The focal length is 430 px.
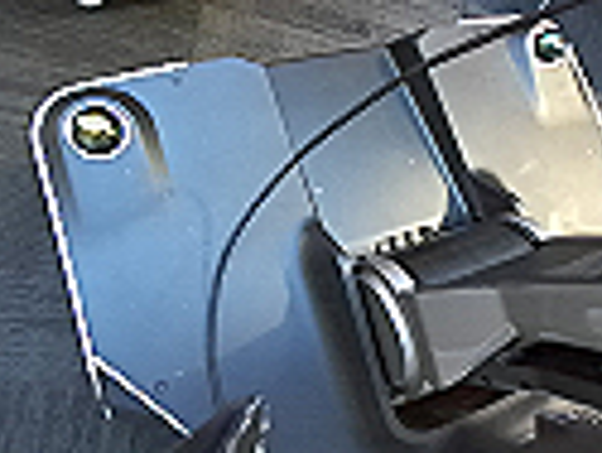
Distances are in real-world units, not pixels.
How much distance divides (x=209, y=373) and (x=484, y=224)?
0.284 meters

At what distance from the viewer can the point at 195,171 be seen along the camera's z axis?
0.412 metres

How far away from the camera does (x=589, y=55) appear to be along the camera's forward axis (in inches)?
37.11

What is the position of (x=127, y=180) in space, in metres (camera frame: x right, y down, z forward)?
(-0.155, -0.041, 0.394)

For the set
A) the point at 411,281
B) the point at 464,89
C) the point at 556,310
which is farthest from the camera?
the point at 464,89

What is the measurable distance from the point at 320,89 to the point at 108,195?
260 mm

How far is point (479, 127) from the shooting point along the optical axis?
1.644ft

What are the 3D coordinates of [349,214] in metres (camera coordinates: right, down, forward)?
(0.052, -0.013, 0.465)

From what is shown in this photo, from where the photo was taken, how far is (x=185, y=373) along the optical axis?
0.371 meters

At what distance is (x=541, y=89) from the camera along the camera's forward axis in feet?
1.763

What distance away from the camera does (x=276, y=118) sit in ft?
1.455

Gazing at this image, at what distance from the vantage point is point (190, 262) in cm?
39.3

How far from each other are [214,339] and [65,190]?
183mm

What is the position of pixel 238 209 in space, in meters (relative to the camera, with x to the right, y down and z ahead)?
(-0.059, -0.016, 0.414)

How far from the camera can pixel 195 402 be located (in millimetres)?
368

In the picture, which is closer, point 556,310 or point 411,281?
point 556,310

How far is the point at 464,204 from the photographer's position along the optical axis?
1.626 ft

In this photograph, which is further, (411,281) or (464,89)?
(464,89)

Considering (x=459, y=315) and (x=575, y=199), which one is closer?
(x=459, y=315)

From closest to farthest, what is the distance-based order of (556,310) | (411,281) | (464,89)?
(556,310) < (411,281) < (464,89)

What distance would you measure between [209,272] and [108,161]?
13.3 centimetres

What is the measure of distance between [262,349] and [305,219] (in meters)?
0.130

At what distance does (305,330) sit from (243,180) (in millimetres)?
154
